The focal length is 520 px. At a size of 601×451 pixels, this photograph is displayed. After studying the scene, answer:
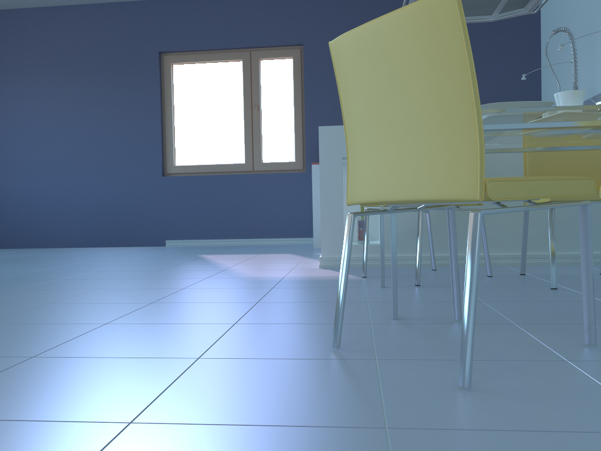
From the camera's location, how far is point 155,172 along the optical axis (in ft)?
17.4

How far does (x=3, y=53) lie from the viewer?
17.8ft

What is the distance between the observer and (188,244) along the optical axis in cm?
529

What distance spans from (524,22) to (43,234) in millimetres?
5234

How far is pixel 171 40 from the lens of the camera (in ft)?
17.2

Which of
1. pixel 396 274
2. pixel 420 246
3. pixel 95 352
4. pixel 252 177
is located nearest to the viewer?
pixel 95 352

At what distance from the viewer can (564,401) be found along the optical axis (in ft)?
2.78

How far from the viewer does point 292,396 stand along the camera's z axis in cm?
90

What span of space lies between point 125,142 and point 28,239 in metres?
1.46

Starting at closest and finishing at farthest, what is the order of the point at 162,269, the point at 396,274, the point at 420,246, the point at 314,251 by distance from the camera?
the point at 396,274 < the point at 420,246 < the point at 162,269 < the point at 314,251

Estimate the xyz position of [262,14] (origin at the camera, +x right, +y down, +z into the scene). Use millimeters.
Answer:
(-381, -2091, 5157)

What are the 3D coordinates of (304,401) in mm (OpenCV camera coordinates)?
(7, 295, 873)

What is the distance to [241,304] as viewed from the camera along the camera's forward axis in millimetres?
1820

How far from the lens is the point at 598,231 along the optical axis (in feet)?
9.18

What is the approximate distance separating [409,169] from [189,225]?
14.6 feet

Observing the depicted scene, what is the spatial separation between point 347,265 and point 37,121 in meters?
5.24

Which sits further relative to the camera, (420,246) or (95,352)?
(420,246)

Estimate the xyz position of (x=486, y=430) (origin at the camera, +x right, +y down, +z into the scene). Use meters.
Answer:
(0.27, 0.29, 0.74)

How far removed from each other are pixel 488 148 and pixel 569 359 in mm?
1957

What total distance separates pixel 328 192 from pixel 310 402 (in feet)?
6.99

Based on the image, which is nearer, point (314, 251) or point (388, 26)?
point (388, 26)

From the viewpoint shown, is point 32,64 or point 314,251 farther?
point 32,64

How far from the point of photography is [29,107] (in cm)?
543
